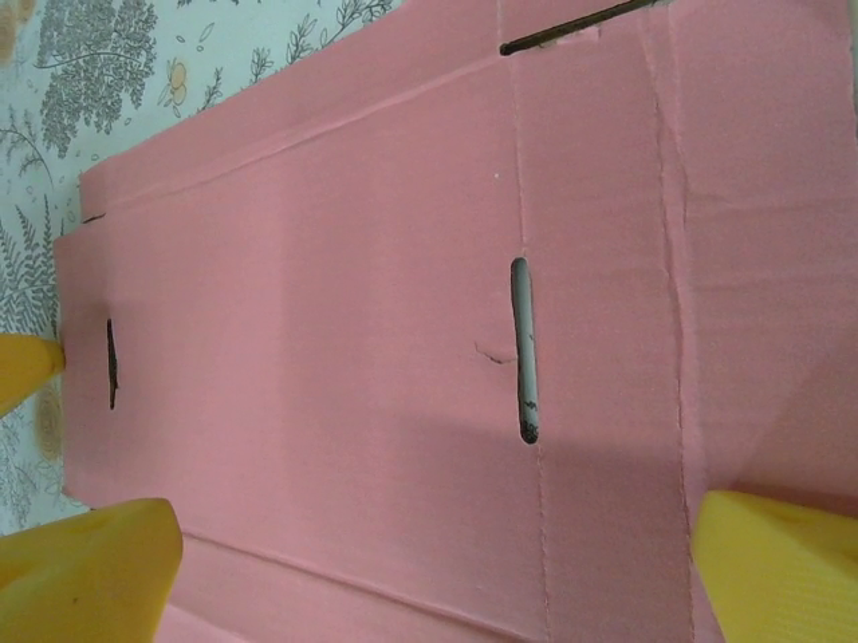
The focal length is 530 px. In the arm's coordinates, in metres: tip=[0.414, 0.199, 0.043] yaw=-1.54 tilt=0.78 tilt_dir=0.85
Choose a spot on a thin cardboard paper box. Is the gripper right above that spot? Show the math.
Thin cardboard paper box: pixel (296, 260)
Spot straight below the gripper: (516, 484)
Gap right in the picture ≈ -0.070 m
Gap up in the picture ≈ 0.059 m
Picture right, in the arm's axes = (cos(yaw), sin(yaw)) = (cos(-1.54), sin(-1.54)) = (0.031, -1.000)
Picture up, in the arm's axes = (-sin(yaw), cos(yaw)) = (1.000, 0.031)
Move = gap right · picture right + gap up · picture up = -0.070 · (0.031, -1.000) + 0.059 · (1.000, 0.031) = (0.057, 0.072) m
Goal = tip + move = (0.414, 0.199) + (0.057, 0.072) = (0.471, 0.271) m
Length of the move = √(0.057² + 0.072²) = 0.092 m
Lined up (within 0.02 m)? 0.092 ≥ 0.02, so no
